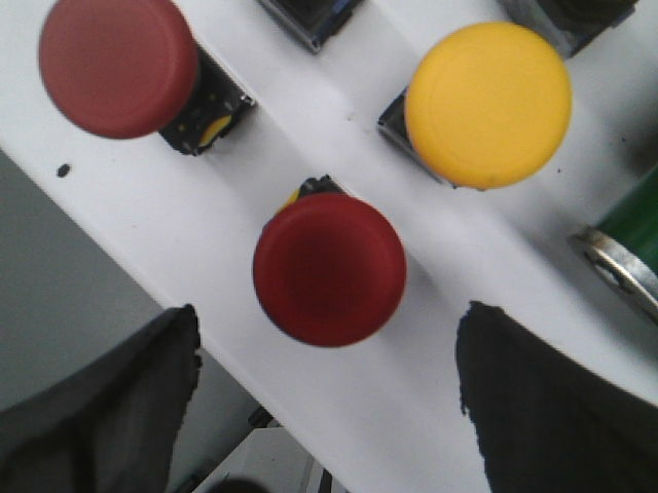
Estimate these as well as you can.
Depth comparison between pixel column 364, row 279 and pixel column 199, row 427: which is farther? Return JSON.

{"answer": "pixel column 199, row 427"}

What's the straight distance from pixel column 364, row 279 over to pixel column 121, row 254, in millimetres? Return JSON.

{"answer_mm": 122}

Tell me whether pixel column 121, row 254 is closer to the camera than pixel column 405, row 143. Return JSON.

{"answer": false}

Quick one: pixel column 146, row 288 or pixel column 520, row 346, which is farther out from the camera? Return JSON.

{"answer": "pixel column 146, row 288"}

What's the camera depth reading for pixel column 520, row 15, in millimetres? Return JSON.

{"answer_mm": 179}

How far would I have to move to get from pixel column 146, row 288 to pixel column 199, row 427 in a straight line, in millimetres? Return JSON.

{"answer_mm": 928}

